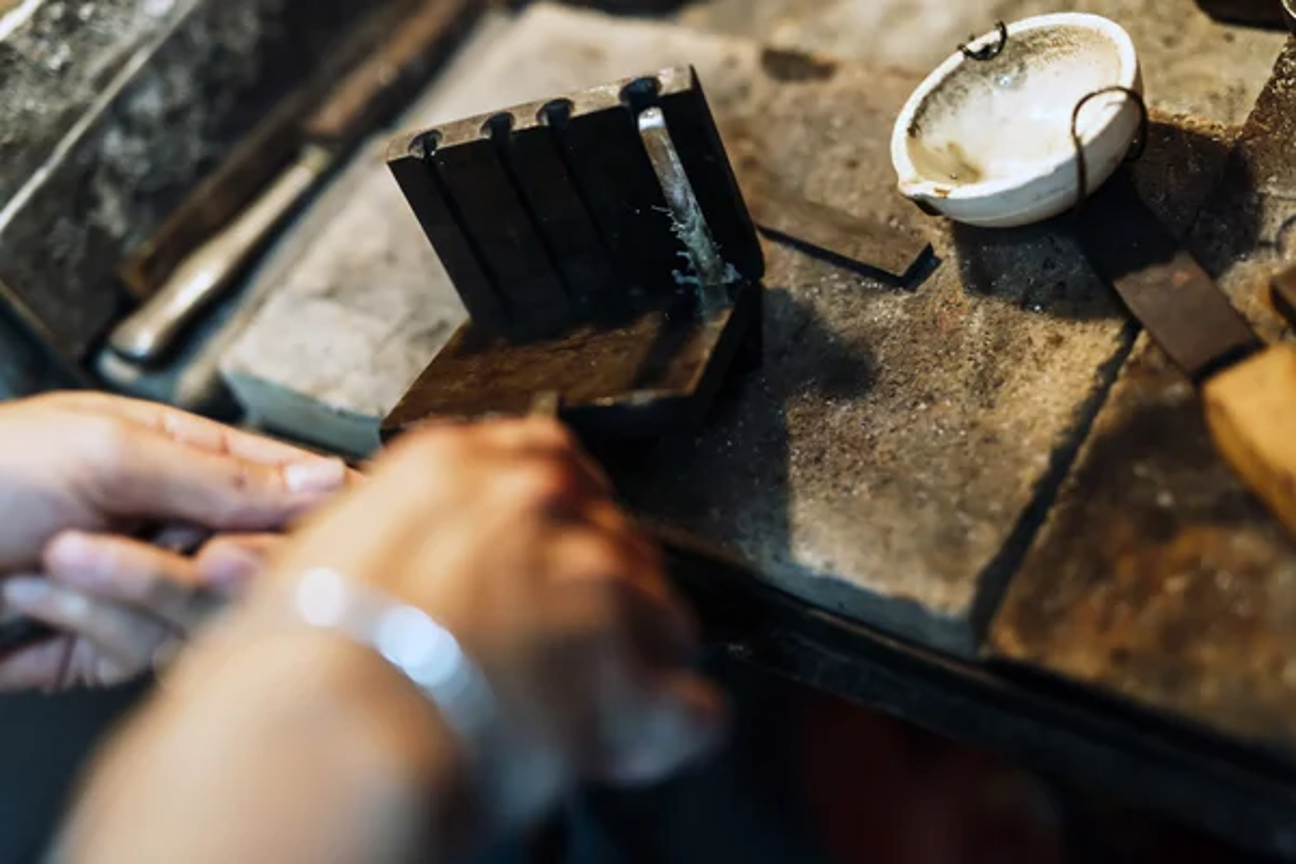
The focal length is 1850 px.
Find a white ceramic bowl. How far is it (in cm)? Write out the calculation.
Position in the image: (1020, 122)
Endpoints: (901, 193), (1135, 52)
Span in pixels = sqrt((1135 - 901)^2 + (193 - 52)^2) = 273 px
Actual span ≈ 8.1 cm
Distance from the camera = focal length * actual span / span in pixels = 1850 * 8.1 / 273 = 54.9 cm
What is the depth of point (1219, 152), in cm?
54.2
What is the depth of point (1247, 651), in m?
0.459
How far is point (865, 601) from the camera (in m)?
0.508
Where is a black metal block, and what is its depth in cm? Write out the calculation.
Position in the image: (584, 258)
Endpoints: (567, 417), (610, 85)
Span in pixels = sqrt((610 - 567)^2 + (417 - 85)^2) = 335 px
Actual span ≈ 9.8 cm
Distance from the camera = focal length * actual span / span in pixels = 1850 * 9.8 / 335 = 54.1 cm
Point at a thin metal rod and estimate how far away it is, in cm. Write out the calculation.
Position in the image: (681, 199)
Endpoints: (644, 111), (716, 284)
Span in pixels = sqrt((716 - 644)^2 + (284 - 111)^2) = 187 px
Actual span ≈ 5.3 cm
Distance from the camera = focal length * actual span / span in pixels = 1850 * 5.3 / 187 = 52.4 cm
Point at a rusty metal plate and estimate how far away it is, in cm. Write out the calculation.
Position in the image: (1163, 281)
Endpoints: (1094, 197), (1227, 363)
Span in pixels = sqrt((1227 - 1094)^2 + (363 - 197)^2) = 213 px
Actual span ≈ 5.9 cm
Distance from the camera = focal length * actual span / span in pixels = 1850 * 5.9 / 213 = 51.2 cm
